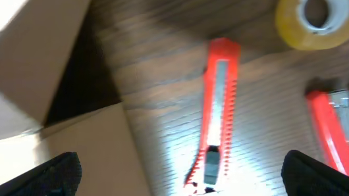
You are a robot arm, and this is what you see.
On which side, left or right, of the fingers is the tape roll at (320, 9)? I'm going with right.
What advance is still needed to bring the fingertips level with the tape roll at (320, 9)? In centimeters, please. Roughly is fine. Close to 11 centimeters.
